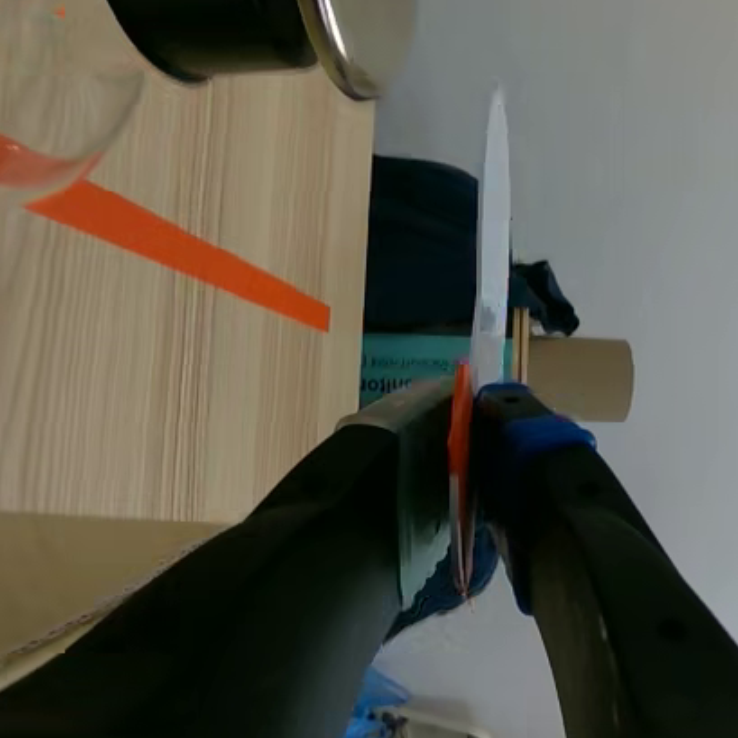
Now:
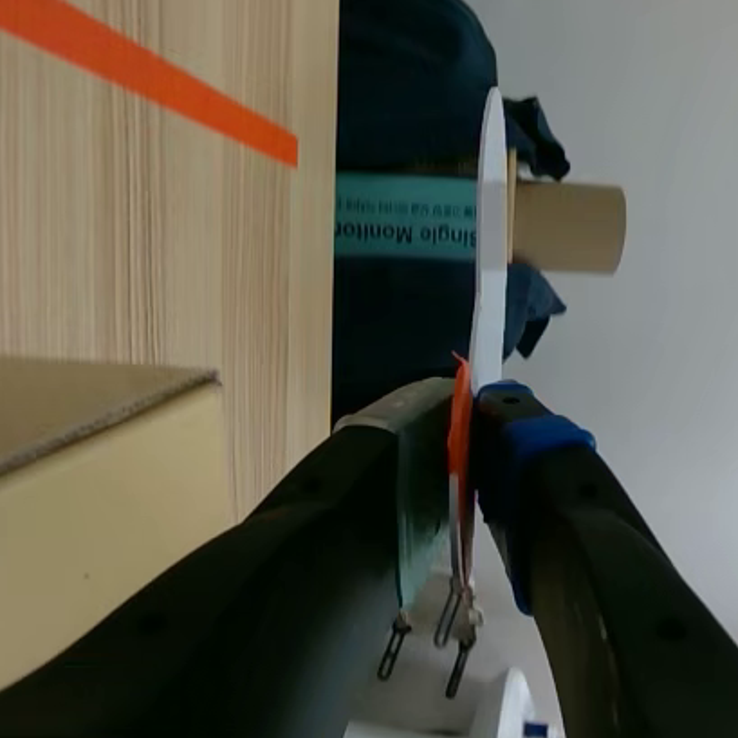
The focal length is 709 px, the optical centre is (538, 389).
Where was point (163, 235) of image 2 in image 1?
[208, 400]
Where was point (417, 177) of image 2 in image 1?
[437, 336]
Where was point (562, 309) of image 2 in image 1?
hidden
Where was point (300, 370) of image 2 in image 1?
hidden
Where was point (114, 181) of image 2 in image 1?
[171, 354]
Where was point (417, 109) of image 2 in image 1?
[438, 275]
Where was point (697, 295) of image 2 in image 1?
[708, 435]
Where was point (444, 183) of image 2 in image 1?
[463, 340]
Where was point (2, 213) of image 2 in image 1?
[77, 388]
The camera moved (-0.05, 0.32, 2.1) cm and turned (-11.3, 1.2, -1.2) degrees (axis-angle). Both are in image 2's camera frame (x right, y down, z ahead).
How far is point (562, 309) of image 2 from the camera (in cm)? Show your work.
In image 1: hidden, so can't triangulate
Depth ≈ 72.9 cm
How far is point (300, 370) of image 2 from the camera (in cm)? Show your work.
In image 1: hidden, so can't triangulate
Depth ≈ 45.0 cm
